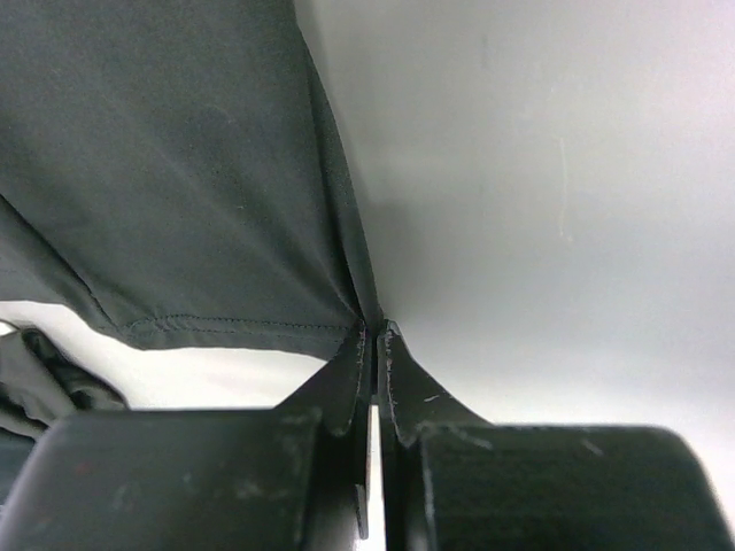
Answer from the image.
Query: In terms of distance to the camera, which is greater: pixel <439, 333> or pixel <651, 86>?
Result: pixel <439, 333>
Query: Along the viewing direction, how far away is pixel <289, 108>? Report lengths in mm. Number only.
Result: 102
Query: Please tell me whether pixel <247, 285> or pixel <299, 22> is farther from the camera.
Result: pixel <247, 285>
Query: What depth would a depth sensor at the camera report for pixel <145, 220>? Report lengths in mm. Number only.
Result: 145
